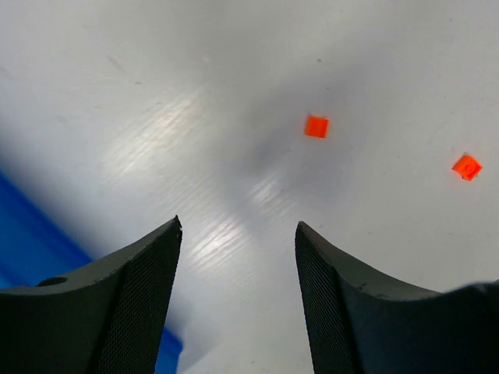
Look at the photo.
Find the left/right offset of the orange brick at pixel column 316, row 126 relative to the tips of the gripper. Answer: It's 6.1 centimetres to the right.
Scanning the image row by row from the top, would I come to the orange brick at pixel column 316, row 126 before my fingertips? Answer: Yes.
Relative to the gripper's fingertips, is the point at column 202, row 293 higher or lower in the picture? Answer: The point at column 202, row 293 is lower in the picture.
